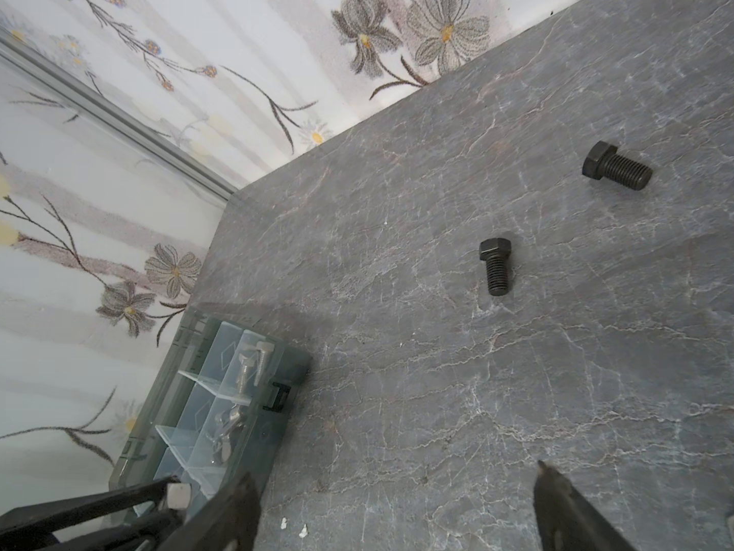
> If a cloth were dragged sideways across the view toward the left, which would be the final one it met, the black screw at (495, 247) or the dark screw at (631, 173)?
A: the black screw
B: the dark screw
A
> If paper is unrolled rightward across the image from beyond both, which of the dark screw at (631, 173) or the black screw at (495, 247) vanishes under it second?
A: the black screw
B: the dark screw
B
